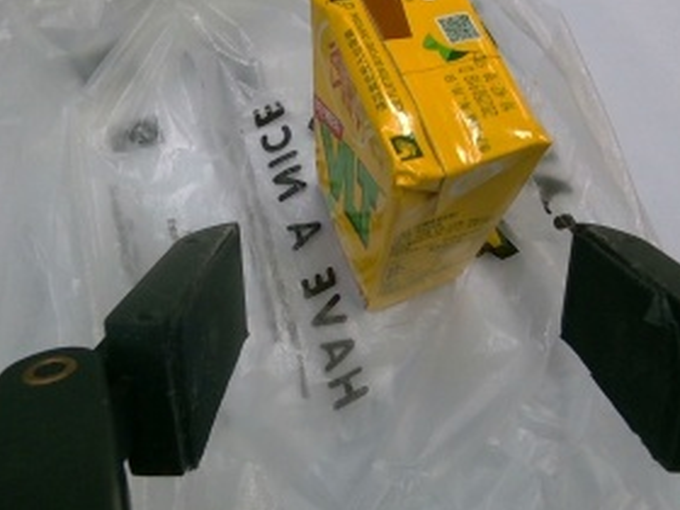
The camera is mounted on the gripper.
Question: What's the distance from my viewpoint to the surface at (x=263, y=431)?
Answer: Looks like 193 millimetres.

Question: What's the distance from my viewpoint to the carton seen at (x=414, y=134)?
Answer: Looks like 120 millimetres.

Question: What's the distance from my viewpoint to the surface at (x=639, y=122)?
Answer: Looks like 251 millimetres.

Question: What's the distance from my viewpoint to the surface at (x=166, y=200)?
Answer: Looks like 227 millimetres.

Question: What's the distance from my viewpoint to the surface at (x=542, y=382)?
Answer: Looks like 200 millimetres.

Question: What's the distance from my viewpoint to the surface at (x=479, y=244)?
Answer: Looks like 177 millimetres.

